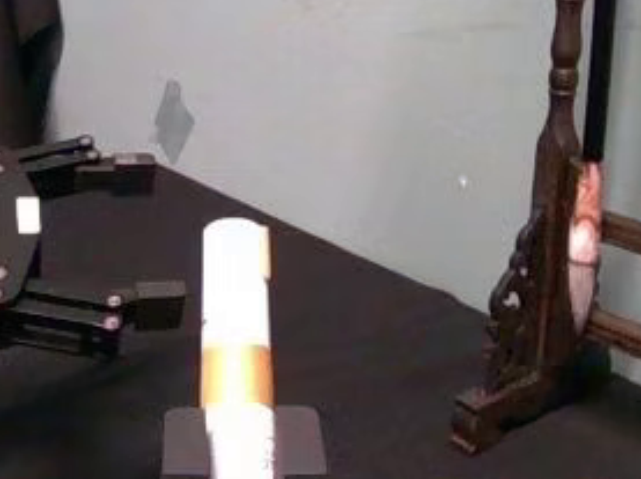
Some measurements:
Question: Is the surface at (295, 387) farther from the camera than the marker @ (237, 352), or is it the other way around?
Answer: surface at (295, 387)

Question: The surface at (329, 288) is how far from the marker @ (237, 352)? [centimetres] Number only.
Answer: 42.5

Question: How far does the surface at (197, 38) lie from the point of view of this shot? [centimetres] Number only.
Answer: 73.9

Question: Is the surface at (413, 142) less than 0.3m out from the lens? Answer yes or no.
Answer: no

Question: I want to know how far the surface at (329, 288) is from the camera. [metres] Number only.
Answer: 0.590

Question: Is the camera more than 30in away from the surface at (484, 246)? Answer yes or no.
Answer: no

